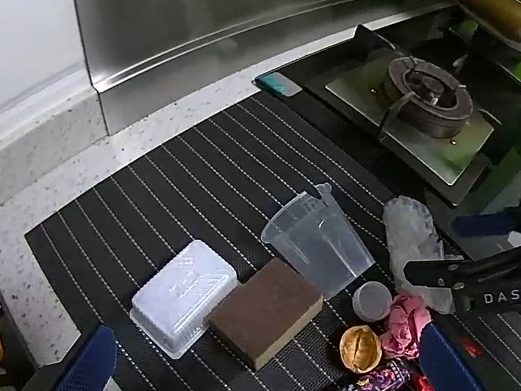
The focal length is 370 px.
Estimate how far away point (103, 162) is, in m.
0.327
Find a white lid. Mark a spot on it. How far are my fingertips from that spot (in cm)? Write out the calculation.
Where the fingertips would meet: at (266, 318), depth: about 13.1 cm
White lid: at (173, 306), depth: about 22.9 cm
Forward = object depth - fingertip depth = 22.9 - 13.1 = 9.8 cm
Right of the fingertips: about -6.1 cm
Down from the fingertips: about 1.9 cm
Straight-line distance = sqrt(forward^2 + right^2 + down^2) = sqrt(9.8^2 + (-6.1)^2 + 1.9^2) = 11.7 cm
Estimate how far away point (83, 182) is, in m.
0.313
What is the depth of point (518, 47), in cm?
48.6
